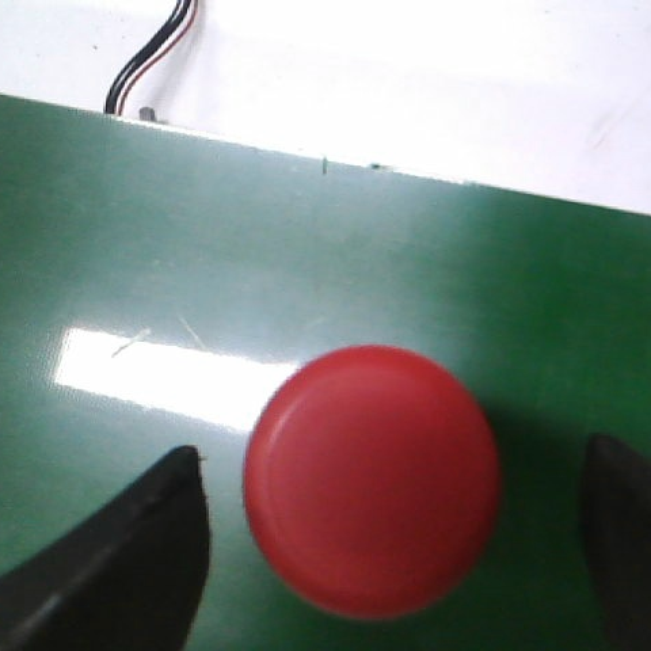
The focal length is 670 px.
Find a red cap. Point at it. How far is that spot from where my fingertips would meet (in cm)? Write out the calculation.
Where the fingertips would meet: pixel (406, 493), depth ≈ 11.7 cm
Red cap: pixel (372, 480), depth ≈ 10.1 cm
Ahead = object depth - fingertip depth = 10.1 - 11.7 = -1.6 cm
Right of the fingertips ≈ -0.6 cm
Down from the fingertips ≈ -0.6 cm
Straight-line distance = √(ahead² + right² + down²) = √((-1.6)² + (-0.6)² + (-0.6)²) = 1.8 cm
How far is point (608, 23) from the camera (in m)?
0.270
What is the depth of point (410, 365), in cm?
10.8
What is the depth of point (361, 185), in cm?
18.4
